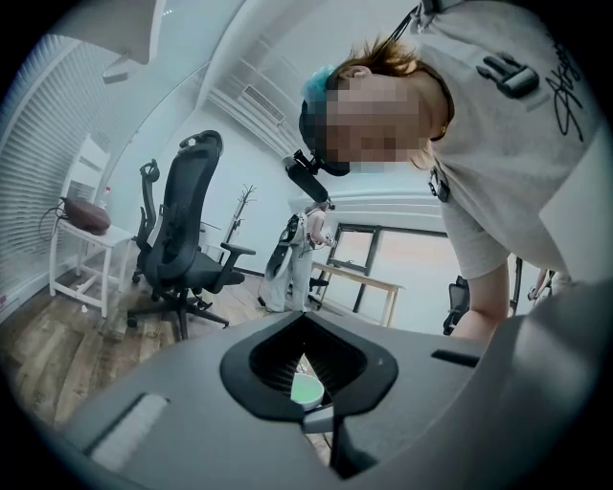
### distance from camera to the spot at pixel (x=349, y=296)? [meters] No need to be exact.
Roughly 2.6 metres.

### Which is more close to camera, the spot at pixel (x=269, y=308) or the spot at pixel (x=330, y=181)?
The spot at pixel (x=269, y=308).

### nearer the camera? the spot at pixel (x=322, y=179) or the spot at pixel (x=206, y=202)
The spot at pixel (x=206, y=202).

